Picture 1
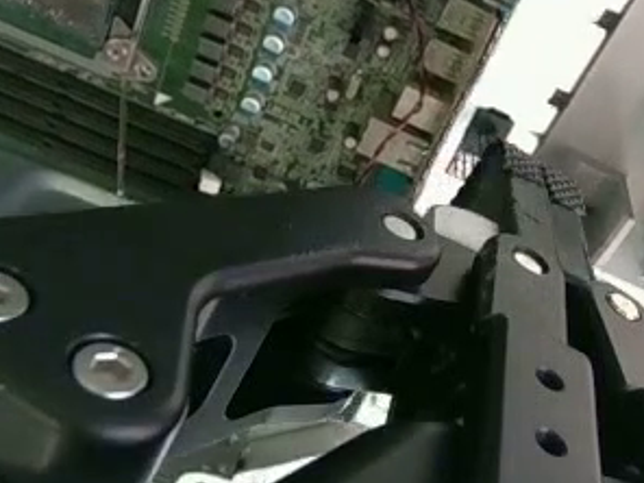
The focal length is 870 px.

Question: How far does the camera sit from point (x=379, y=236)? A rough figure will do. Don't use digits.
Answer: Eleven centimetres.

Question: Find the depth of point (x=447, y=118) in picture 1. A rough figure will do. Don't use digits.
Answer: Thirty-three centimetres.

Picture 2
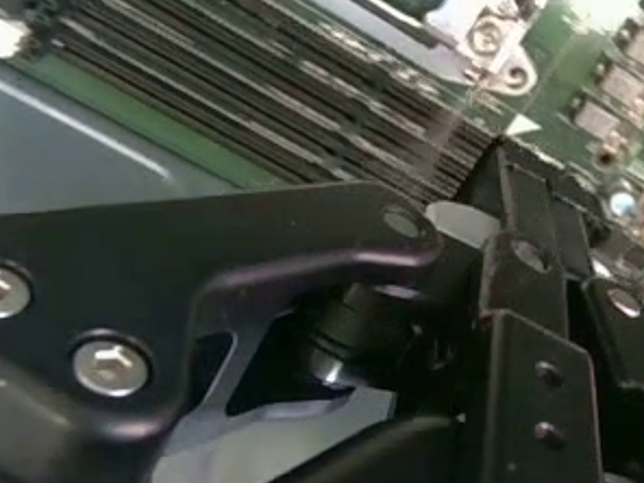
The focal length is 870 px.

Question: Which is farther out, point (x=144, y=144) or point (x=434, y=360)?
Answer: Point (x=144, y=144).

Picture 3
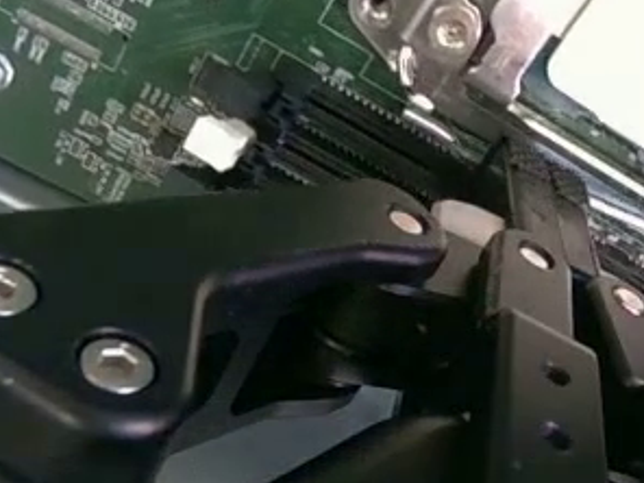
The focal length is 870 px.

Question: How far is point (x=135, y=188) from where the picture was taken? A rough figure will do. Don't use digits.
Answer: Seventeen centimetres.

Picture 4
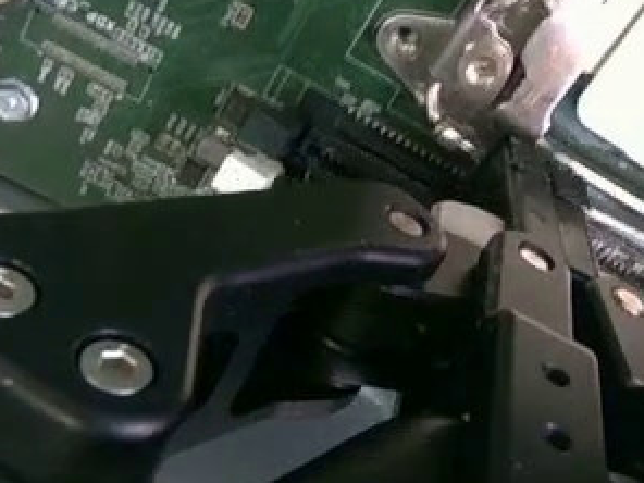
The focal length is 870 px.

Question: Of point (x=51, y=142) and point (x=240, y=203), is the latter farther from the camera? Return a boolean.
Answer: False

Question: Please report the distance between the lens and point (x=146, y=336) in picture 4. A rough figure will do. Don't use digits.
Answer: Eight centimetres.

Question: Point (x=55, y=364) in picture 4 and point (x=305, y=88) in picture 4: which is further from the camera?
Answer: Point (x=305, y=88) in picture 4.

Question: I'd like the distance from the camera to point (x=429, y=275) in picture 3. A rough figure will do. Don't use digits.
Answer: Twelve centimetres.

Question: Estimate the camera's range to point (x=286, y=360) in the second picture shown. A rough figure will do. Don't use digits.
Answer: Eleven centimetres.

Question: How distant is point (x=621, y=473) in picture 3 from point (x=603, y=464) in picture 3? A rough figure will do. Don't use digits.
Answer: Two centimetres.

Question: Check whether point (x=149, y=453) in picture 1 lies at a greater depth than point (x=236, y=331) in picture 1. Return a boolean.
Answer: False

